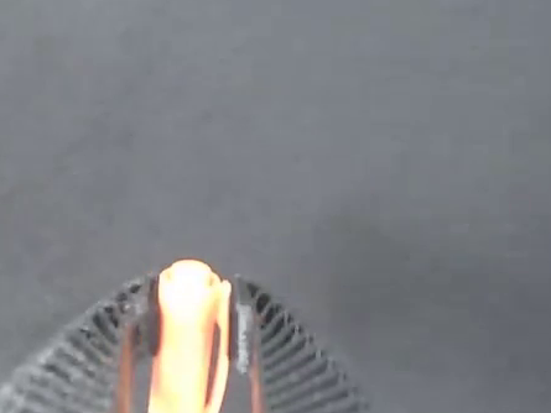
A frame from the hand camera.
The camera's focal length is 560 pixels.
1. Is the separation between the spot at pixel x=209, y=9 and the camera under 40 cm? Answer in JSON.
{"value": true}
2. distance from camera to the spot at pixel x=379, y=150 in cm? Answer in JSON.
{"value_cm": 21.2}
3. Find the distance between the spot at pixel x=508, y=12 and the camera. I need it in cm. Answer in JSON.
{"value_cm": 21.5}
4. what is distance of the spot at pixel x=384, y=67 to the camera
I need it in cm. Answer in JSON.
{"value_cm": 21.2}
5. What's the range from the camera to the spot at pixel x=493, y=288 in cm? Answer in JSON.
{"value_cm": 21.6}
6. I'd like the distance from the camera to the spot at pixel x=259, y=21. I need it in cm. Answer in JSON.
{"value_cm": 20.9}
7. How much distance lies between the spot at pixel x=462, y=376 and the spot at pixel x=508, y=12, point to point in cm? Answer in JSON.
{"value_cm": 13.5}
